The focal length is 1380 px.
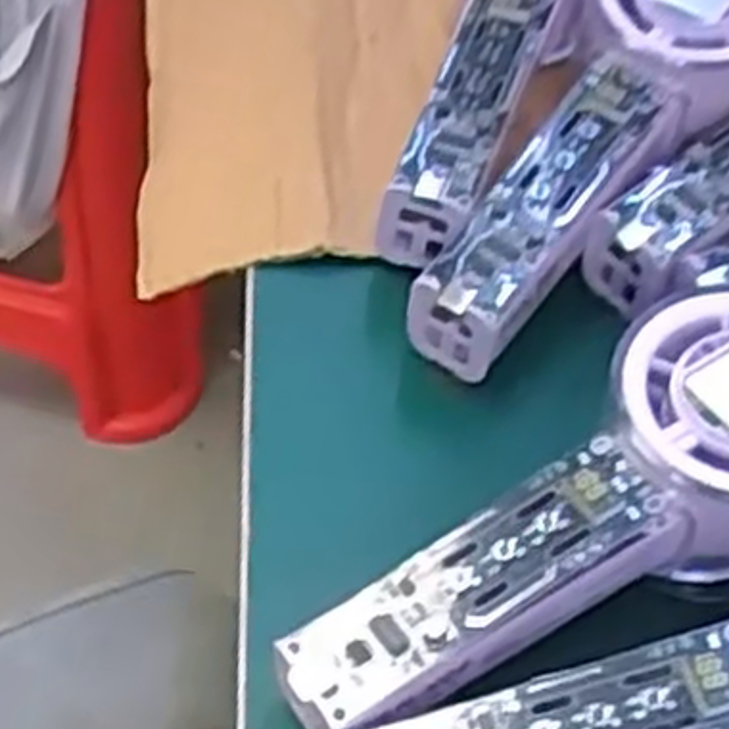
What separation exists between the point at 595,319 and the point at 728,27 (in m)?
0.088

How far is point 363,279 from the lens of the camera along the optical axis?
0.410m

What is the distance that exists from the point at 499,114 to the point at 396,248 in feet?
0.156

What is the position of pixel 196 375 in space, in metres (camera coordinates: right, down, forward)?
(-0.148, 0.009, 1.213)

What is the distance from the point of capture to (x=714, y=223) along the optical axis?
0.387m

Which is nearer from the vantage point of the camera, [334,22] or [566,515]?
[566,515]

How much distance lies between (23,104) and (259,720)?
748 mm

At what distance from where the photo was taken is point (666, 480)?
314mm

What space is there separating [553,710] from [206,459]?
98.7 centimetres

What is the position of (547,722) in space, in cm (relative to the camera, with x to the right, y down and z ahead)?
(3.8, 7.5, 28.9)

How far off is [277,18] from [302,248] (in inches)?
6.21

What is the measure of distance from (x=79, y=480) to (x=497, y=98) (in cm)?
96.0

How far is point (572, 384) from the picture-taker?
39.7 cm

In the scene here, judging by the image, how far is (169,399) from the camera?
1.234 meters

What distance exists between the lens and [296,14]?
0.520m

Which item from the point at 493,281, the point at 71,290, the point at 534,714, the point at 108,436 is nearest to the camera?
the point at 534,714

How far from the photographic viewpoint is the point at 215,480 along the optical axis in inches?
49.95

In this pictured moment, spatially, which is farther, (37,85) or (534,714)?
(37,85)

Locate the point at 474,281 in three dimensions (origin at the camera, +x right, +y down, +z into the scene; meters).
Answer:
(0.029, -0.022, 0.365)

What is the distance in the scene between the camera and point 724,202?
389 millimetres

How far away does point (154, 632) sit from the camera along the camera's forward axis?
54.8 cm

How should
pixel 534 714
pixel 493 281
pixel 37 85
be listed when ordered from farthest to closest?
pixel 37 85 > pixel 493 281 > pixel 534 714
